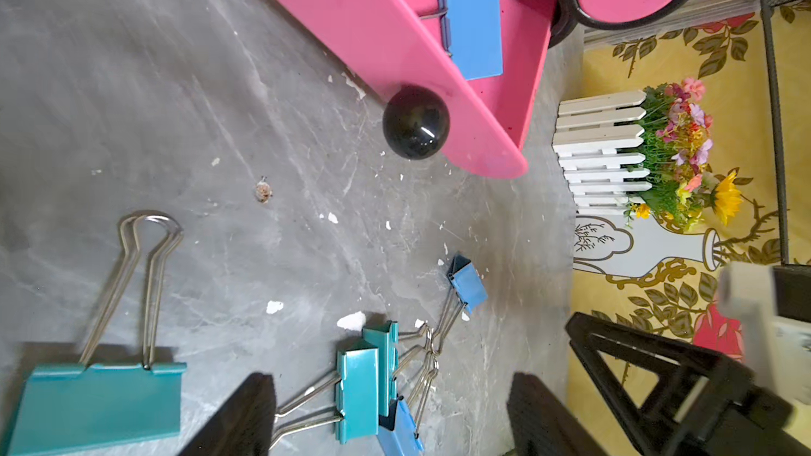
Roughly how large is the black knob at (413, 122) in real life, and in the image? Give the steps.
True span: about 2.9 cm
Edges: (382, 122), (449, 122)
Span in the image = 449 - 382 = 67 px
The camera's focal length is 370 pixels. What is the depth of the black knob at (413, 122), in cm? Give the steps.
Distance from the camera = focal length * true span / span in the image = 370 * 2.9 / 67 = 16.0 cm
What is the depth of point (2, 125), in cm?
12.3
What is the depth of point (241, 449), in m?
0.082
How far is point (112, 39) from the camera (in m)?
0.146
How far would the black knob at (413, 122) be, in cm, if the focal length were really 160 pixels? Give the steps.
Distance from the camera = focal length * true span / span in the image = 160 * 2.9 / 67 = 6.9 cm
